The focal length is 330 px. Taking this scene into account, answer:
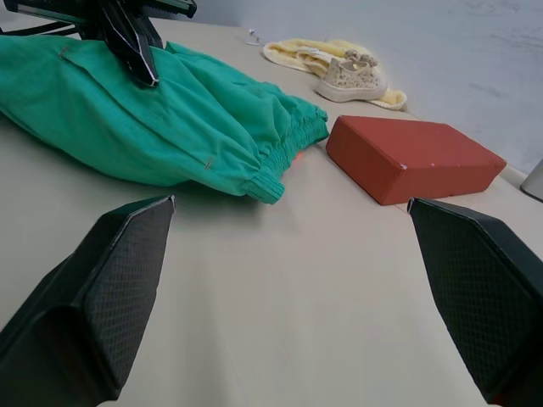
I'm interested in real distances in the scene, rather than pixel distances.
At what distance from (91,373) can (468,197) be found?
479mm

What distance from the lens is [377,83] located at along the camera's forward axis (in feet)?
2.17

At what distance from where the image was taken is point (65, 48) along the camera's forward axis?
0.23 metres

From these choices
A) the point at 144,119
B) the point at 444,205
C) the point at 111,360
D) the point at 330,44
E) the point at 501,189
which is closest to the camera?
the point at 111,360

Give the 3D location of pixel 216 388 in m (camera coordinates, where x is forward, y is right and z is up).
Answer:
(0.161, -0.026, -0.092)

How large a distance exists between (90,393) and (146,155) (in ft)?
0.60

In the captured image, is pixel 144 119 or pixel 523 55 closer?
pixel 144 119

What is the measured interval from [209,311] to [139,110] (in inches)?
5.61

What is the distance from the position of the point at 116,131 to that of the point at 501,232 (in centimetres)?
22.2

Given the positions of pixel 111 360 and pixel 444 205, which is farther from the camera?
pixel 444 205

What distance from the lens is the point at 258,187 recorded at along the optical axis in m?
0.25

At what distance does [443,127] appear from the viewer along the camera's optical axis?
0.49 meters

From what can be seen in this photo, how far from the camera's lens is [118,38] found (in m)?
0.23

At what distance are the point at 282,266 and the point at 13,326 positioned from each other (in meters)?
0.20

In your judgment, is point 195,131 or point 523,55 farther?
point 523,55

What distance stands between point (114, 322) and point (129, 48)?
220mm

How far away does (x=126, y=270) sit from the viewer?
69mm

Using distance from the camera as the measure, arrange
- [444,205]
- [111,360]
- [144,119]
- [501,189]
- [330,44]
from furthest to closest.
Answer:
[330,44], [501,189], [144,119], [444,205], [111,360]

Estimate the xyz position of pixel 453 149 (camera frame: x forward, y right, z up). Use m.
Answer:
(0.410, 0.226, 0.061)

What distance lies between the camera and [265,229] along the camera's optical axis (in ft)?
0.89

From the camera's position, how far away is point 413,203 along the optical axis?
103 millimetres

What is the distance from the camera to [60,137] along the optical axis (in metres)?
0.25

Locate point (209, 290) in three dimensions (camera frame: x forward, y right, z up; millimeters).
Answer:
(208, -38, -57)
